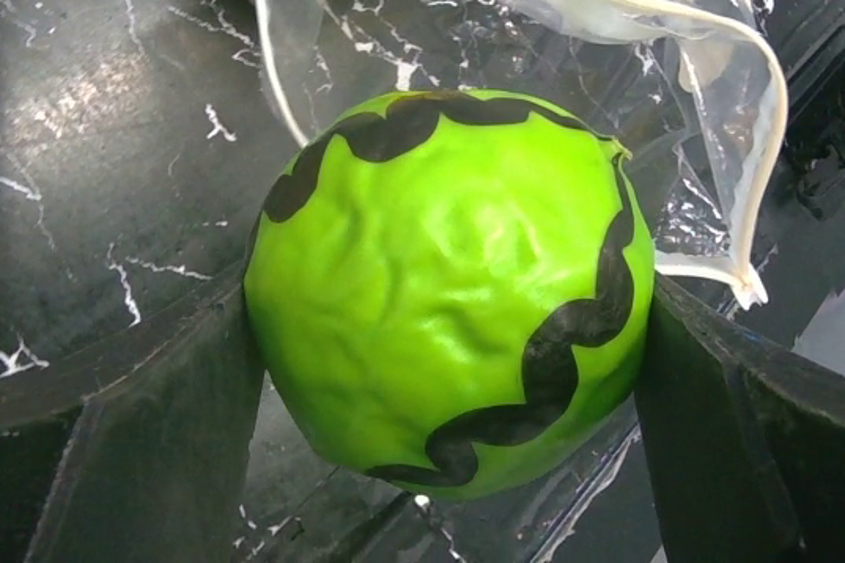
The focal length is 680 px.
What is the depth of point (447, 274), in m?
0.099
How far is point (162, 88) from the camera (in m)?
0.242
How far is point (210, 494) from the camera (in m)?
0.104
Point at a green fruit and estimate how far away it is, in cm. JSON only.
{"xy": [450, 283], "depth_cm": 9.8}
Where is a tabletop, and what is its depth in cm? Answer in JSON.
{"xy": [73, 126], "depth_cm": 22.6}
